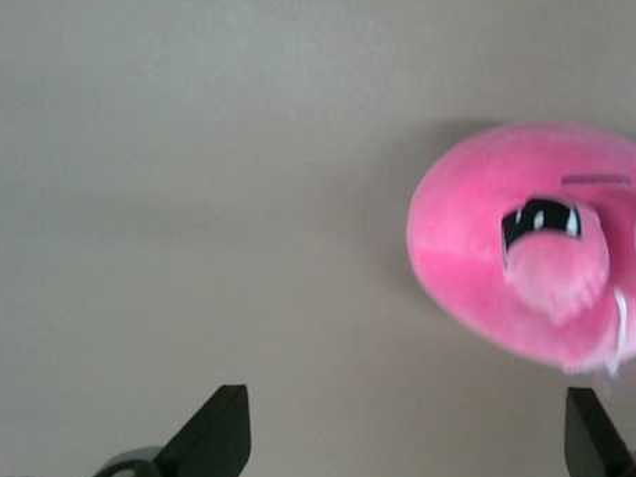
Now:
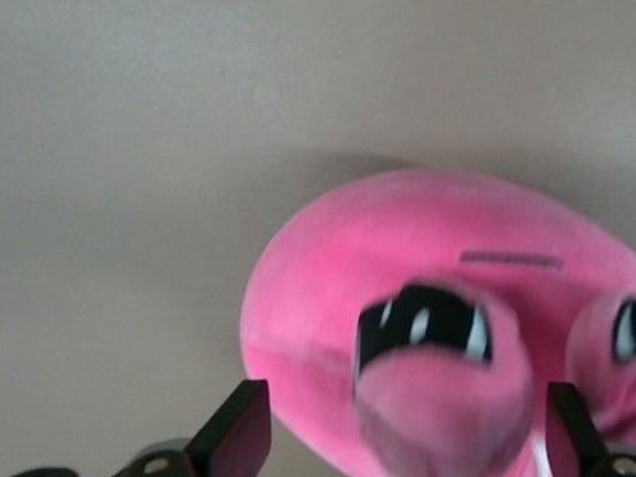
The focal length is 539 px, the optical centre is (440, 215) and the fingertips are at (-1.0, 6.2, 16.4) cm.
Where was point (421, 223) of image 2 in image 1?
[533, 160]
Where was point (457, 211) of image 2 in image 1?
[556, 150]
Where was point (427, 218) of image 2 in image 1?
[536, 156]
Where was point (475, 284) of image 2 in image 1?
[572, 197]
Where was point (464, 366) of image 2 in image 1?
[565, 238]
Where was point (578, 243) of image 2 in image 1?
out of view
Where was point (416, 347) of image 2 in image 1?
[537, 231]
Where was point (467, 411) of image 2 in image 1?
[569, 264]
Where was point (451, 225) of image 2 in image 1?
[553, 159]
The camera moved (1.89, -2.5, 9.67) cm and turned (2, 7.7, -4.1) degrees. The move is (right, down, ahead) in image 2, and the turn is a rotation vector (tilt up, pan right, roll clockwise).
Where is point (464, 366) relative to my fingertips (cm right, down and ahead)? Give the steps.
Match in image 1: (565, 238)
Lens distortion: small
With the camera's turn undone = (565, 238) rotated by (-2, -7.7, 4.1) degrees = (488, 262)
Parallax in y = 262 - 366 = -104 px
Pixels from centre = 262 - 215 = 47 px
Depth = (focal length * move down - pixels from centre * move ahead) / parallax = (539 * (-2.5) - 47 * 9.67) / (-104) = (-1347.5 - 454.49) / (-104) = -1801.99 / (-104) = 17.3 cm
Right of the camera = (x - centre x) * depth / focal length = (464 - 440) * 17.3 / 539 = 0.8 cm
Down from the camera = (y - centre y) * depth / focal length = (366 - 215) * 17.3 / 539 = 4.8 cm
From the fingertips = (right, down, depth) - fingertips = (0.8, 4.8, 17.3) - (-1.0, 6.2, 16.4) = (1.8, -1.4, 0.9) cm
Between the fingers? maybe
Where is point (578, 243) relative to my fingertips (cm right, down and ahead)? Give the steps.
Match in image 1: out of view, so can't triangulate
Estimated depth: about 21.8 cm
Right of the camera = (x - centre x) * depth / focal length = (578 - 440) * 21.8 / 539 = 5.6 cm
Down from the camera = (y - centre y) * depth / focal length = (243 - 215) * 21.8 / 539 = 1.1 cm
From the fingertips = (right, down, depth) - fingertips = (5.6, 1.1, 21.8) - (-1.0, 6.2, 16.4) = (6.6, -5.1, 5.4) cm
Between the fingers? no
